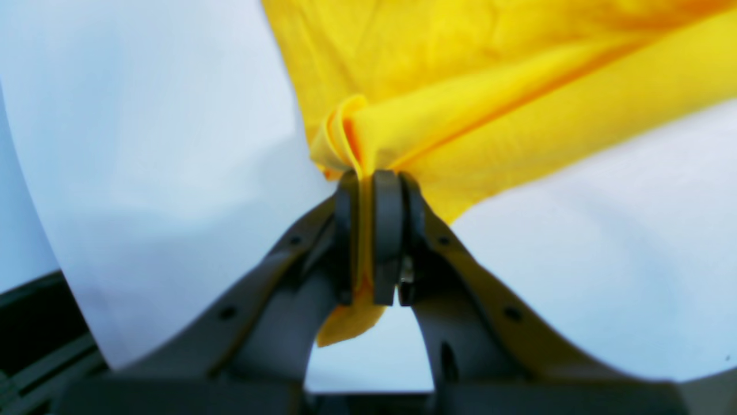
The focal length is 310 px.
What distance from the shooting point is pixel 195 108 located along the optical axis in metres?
0.20

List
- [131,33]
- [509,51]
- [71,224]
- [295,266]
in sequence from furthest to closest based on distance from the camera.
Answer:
1. [71,224]
2. [131,33]
3. [509,51]
4. [295,266]

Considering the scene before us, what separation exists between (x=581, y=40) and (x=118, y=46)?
0.916 feet

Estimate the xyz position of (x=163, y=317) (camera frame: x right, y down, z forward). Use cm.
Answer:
(-18.7, 9.4, 27.5)

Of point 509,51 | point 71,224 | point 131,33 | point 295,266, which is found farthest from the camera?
point 71,224

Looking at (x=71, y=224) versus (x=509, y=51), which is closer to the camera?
(x=509, y=51)

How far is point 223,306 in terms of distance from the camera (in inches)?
2.49

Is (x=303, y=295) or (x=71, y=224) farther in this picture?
(x=71, y=224)

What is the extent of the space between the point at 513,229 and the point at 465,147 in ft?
0.18

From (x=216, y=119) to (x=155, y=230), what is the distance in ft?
0.38

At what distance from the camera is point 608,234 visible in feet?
0.49

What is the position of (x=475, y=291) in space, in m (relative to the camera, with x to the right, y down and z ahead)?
(0.021, 0.017, 0.067)

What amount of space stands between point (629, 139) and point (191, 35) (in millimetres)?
243

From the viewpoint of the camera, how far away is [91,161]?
25.2 cm

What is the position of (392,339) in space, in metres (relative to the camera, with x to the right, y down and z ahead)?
(0.012, 0.082, 0.198)

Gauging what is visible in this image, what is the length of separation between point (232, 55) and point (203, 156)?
0.227 feet

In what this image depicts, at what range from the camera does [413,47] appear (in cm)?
14.4

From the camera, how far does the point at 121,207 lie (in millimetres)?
254

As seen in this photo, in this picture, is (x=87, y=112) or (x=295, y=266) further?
(x=87, y=112)

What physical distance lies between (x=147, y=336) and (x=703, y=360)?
1.331 feet

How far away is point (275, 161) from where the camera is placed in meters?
0.19

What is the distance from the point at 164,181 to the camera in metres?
0.23

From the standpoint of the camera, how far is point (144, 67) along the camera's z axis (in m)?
0.21
